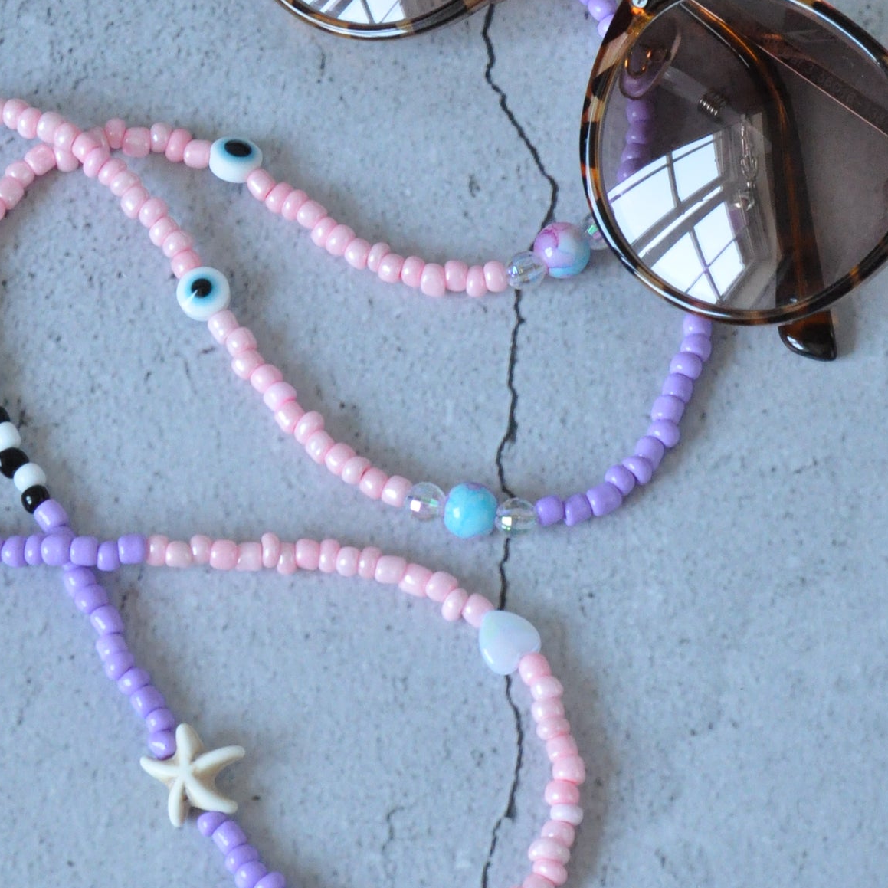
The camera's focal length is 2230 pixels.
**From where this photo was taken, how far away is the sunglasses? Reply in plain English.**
The sunglasses has a depth from the camera of 35.6 cm.

